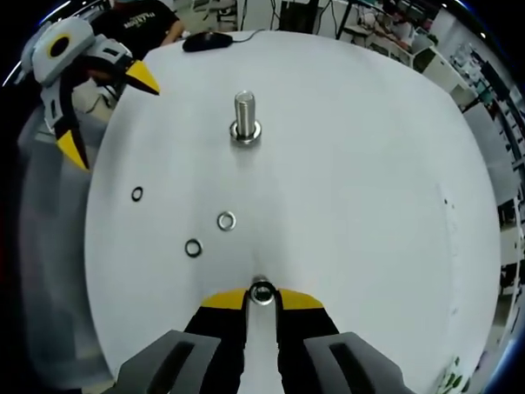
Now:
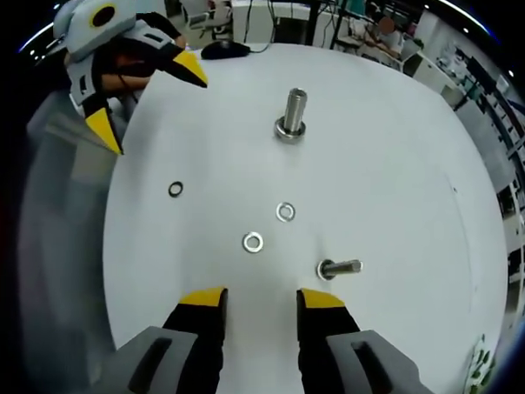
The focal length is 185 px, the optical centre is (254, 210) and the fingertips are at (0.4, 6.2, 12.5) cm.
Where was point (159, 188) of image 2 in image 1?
[125, 192]
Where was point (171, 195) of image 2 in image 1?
[134, 200]
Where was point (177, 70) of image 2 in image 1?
[132, 80]
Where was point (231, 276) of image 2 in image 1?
[177, 277]
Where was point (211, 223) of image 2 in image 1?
[162, 227]
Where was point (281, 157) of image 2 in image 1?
[234, 163]
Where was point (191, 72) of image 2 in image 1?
[143, 83]
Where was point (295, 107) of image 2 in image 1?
[244, 112]
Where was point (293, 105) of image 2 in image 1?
[242, 110]
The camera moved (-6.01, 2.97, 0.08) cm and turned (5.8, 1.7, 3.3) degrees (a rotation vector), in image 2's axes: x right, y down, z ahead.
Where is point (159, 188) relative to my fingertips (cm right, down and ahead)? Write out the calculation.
Match in image 1: (125, 192)
Lens distortion: too large to triangulate
Depth ≈ 18.7 cm
Right of the camera ≈ -10.6 cm
Down from the camera ≈ -2.5 cm
From the fingertips = (right, down, depth) - fingertips = (-10.6, -2.5, 18.7) - (0.4, 6.2, 12.5) = (-11.0, -8.7, 6.2) cm
Between the fingers? no
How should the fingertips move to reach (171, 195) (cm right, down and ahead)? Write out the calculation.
Match in image 1: (134, 200)
Lens distortion: too large to triangulate
Depth ≈ 18.4 cm
Right of the camera ≈ -8.8 cm
Down from the camera ≈ -1.6 cm
From the fingertips = (right, down, depth) - fingertips = (-8.8, -1.6, 18.4) - (0.4, 6.2, 12.5) = (-9.2, -7.8, 5.9) cm
Between the fingers? no
